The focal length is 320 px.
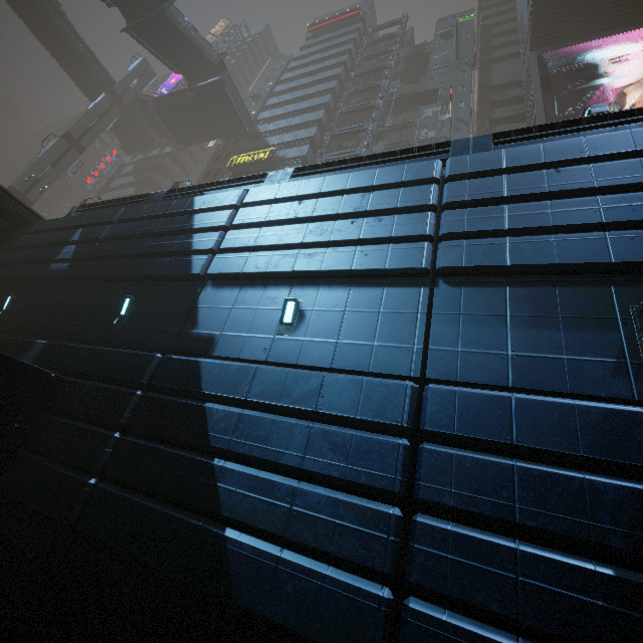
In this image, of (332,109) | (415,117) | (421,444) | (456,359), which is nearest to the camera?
(421,444)

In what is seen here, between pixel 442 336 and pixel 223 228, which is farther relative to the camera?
pixel 223 228

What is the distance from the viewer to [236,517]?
513cm

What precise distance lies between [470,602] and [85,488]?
695 centimetres

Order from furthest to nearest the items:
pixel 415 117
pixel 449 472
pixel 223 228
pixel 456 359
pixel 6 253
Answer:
pixel 415 117 → pixel 6 253 → pixel 223 228 → pixel 456 359 → pixel 449 472

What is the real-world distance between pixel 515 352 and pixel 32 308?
48.6 feet

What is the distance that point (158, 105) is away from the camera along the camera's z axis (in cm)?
3797

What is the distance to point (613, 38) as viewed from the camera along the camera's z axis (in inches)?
1674

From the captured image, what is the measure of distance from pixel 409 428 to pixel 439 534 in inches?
55.2

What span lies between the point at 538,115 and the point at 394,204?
2500 centimetres

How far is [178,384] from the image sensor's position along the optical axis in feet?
23.0

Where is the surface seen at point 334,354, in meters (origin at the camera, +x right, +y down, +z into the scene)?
(0.25, 0.65, 6.37)

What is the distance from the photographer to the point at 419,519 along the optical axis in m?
4.34

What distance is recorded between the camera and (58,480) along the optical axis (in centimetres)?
671

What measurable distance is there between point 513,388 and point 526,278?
2133mm

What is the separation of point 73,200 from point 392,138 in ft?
196

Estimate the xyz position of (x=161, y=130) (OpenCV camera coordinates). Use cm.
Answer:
(-2107, -2517, 4228)

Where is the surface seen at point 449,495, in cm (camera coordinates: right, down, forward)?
(174, 236, 436)

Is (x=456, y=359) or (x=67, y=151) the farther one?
(x=67, y=151)

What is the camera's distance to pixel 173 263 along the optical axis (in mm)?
9570

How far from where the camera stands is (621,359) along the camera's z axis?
186 inches

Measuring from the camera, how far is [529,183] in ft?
22.0

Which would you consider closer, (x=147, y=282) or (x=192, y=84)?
(x=147, y=282)
